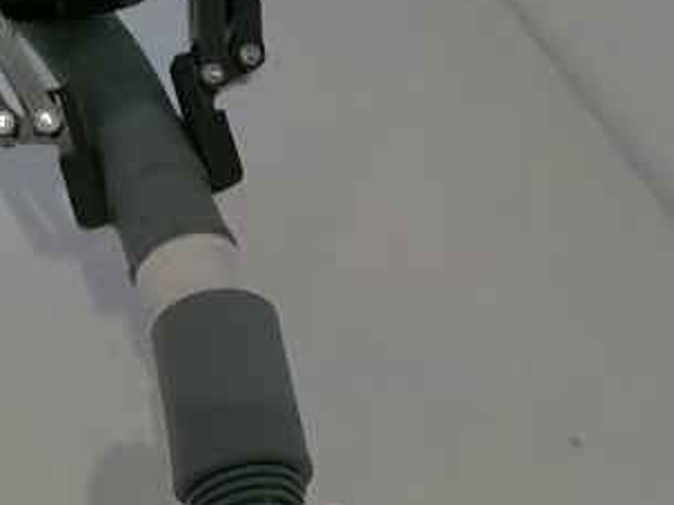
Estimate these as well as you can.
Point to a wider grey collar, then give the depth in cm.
[225, 381], 16.6 cm

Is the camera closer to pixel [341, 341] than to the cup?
I can't see the cup here.

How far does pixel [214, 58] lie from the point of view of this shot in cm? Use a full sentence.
The photo places pixel [214, 58] at a depth of 20.0 cm.

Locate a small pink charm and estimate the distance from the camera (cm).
I can't tell, because I don't see any small pink charm.

